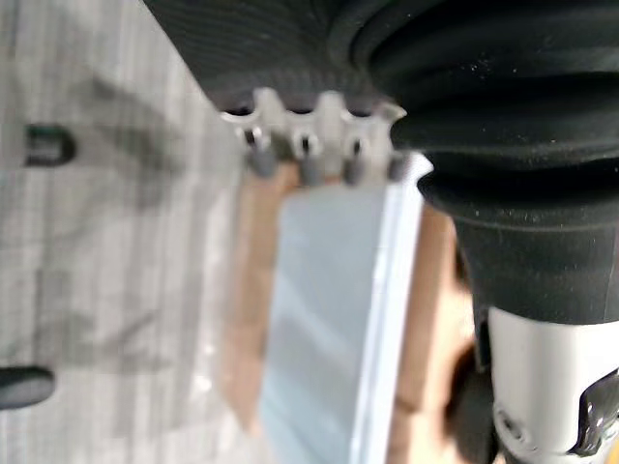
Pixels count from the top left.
Operator: Need depth of the surface at (220, 137) from the camera.
A. 51 inches
B. 23 inches
Robot: B.
Operator: Please tell me the depth of the surface at (205, 323) as seen from the camera.
A. 77 inches
B. 25 inches
C. 44 inches
D. 136 inches
Robot: B.
Operator: What's the length of the vector from the surface at (545, 423) to the surface at (324, 135)?
A. 5 inches
B. 3 inches
Robot: A.
